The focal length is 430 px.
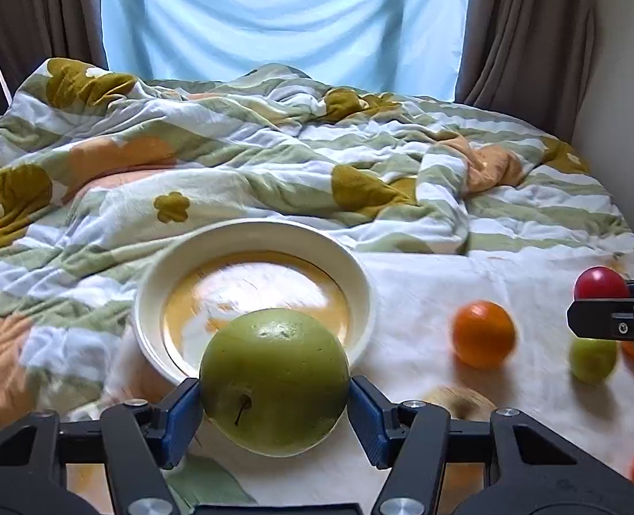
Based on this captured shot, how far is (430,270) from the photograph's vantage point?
41.8 centimetres

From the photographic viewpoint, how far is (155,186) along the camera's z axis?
2.405 ft

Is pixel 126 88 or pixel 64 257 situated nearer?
pixel 64 257

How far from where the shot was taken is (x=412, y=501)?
0.062 m

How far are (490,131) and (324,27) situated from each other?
674 mm

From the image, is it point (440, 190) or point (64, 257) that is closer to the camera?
point (64, 257)

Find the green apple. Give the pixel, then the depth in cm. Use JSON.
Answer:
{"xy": [274, 382], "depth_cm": 12.1}

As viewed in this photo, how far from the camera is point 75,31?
43.40 inches

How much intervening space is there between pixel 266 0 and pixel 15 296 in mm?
1216

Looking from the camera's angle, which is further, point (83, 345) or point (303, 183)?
point (303, 183)

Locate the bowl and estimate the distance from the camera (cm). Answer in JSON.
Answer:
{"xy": [155, 290], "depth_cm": 34.2}

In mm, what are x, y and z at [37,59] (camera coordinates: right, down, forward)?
(-921, -700, 1105)

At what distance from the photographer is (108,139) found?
2.593 ft

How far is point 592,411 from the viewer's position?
0.986 ft

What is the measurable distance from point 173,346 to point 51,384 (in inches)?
12.46

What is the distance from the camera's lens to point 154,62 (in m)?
1.376

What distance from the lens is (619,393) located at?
313mm

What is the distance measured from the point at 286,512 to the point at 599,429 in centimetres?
35.4

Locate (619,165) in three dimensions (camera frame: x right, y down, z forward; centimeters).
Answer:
(92.7, -29.6, 103.6)
